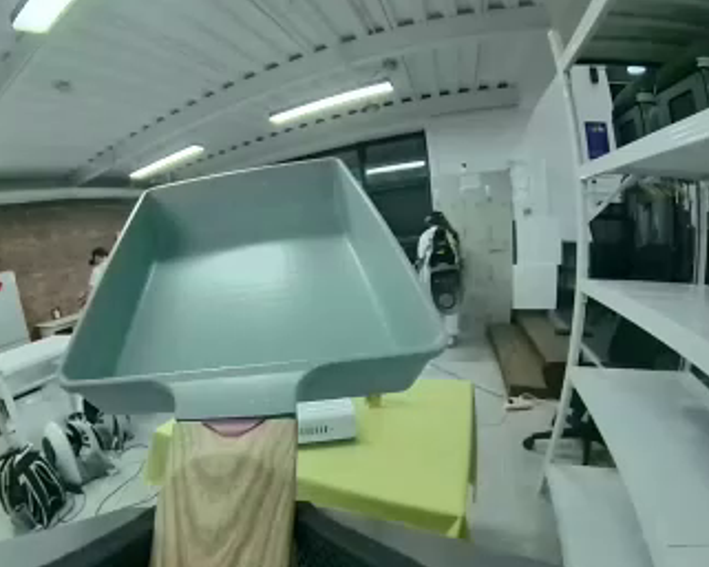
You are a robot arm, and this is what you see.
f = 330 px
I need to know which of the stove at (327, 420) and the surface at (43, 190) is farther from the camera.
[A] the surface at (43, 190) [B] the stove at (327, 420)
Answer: [A]
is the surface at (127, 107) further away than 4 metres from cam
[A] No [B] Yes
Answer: [A]
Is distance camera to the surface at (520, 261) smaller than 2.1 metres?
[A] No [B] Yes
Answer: [A]
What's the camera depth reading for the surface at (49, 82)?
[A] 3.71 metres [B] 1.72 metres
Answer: [B]
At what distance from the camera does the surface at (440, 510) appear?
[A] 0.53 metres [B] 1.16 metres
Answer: [A]
